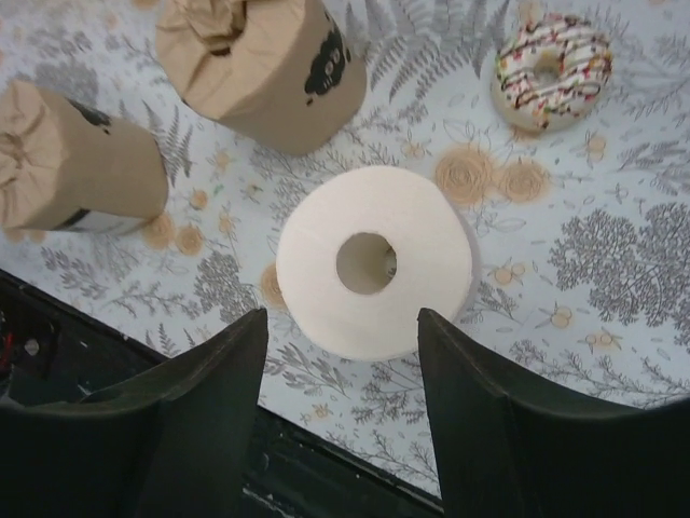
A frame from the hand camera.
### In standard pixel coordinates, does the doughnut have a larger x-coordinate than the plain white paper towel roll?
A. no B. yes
B. yes

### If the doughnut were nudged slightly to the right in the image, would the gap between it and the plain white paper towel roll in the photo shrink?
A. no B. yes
A. no

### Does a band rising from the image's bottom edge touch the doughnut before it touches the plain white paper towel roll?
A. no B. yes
A. no

